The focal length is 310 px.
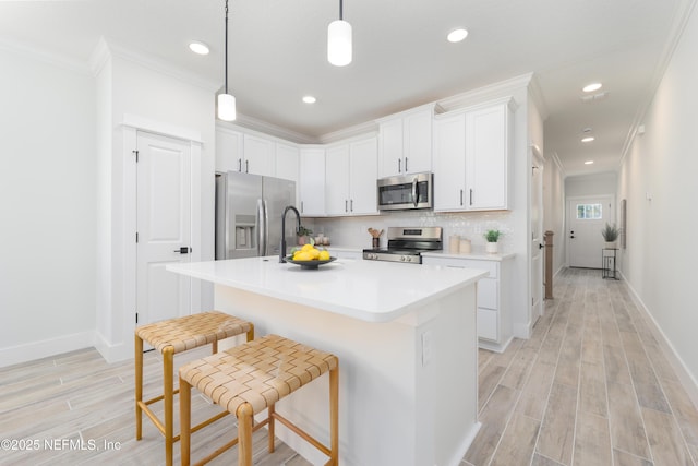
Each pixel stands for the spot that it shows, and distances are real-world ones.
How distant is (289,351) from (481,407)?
55.7 inches

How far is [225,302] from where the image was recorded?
206 centimetres

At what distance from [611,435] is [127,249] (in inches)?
146

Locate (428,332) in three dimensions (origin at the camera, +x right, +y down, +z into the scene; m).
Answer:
(0.31, 0.39, 1.21)

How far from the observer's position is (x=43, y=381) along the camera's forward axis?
2.32m

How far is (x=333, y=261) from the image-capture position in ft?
6.10

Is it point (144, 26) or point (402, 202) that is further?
point (402, 202)

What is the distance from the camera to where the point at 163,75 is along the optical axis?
9.77ft

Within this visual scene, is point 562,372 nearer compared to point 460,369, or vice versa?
point 460,369

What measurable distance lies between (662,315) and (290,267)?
12.0 feet

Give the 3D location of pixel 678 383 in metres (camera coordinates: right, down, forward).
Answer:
(2.42, 1.10, 2.27)

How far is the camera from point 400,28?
95.3 inches

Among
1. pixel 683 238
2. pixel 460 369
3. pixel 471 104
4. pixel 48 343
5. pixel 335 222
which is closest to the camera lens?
pixel 460 369

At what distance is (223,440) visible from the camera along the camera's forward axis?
168 cm

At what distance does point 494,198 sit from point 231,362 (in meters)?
2.87

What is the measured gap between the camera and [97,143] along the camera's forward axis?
2992 mm

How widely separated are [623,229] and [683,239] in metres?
5.16

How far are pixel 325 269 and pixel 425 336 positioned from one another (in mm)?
747

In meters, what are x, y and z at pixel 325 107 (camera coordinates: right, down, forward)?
(-0.30, -1.62, 4.00)

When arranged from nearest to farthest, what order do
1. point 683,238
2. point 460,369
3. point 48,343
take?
1. point 460,369
2. point 683,238
3. point 48,343

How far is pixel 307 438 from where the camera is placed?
1341 mm

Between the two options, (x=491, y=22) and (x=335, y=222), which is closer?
(x=491, y=22)

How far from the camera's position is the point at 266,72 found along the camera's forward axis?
3.13 metres
